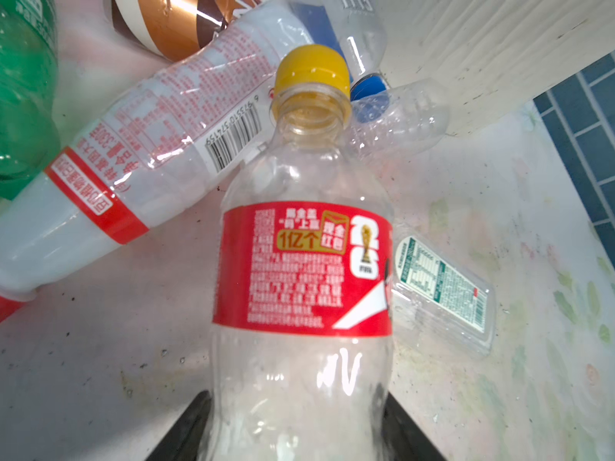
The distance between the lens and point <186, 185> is 11.9 cm.
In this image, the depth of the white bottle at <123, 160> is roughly 10.4 cm.
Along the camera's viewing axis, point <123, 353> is 12.9 cm out.
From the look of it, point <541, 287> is 33.8 cm from the camera.
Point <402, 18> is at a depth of 28.2 cm.
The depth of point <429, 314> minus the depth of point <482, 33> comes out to -8.0 cm.
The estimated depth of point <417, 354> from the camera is 21.8 cm.
